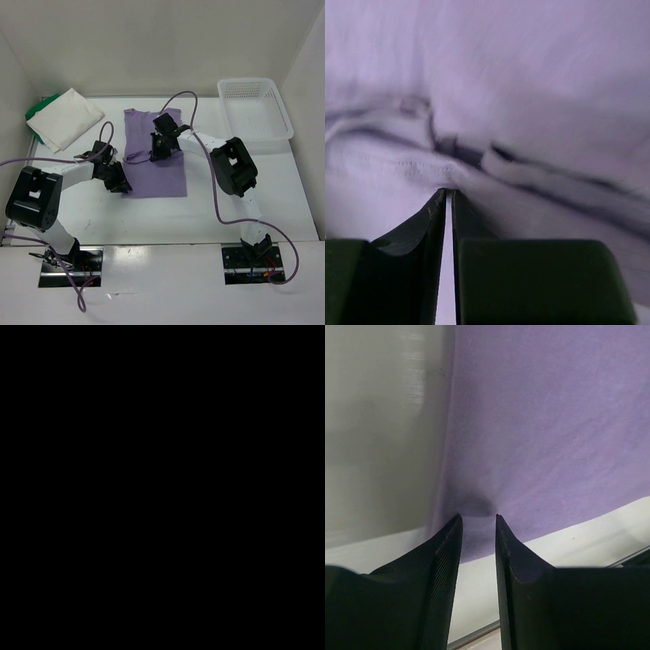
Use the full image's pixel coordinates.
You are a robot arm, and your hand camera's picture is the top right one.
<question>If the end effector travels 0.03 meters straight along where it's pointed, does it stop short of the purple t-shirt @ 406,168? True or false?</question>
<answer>false</answer>
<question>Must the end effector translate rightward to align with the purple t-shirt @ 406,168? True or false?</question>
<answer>false</answer>
